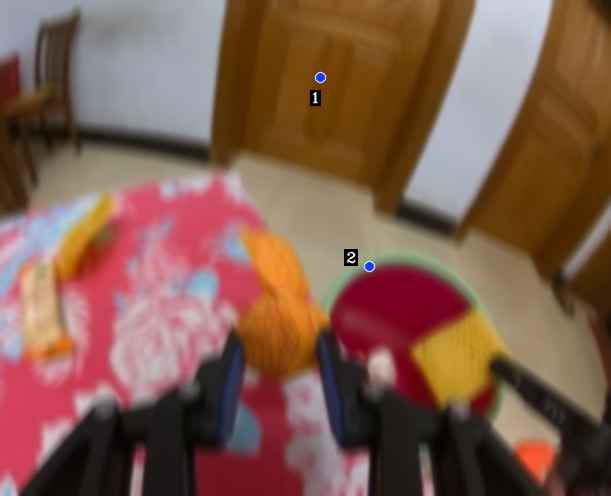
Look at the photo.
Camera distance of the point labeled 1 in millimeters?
1235 mm

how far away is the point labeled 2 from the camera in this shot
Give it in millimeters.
352 mm

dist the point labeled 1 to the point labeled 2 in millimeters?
1236 mm

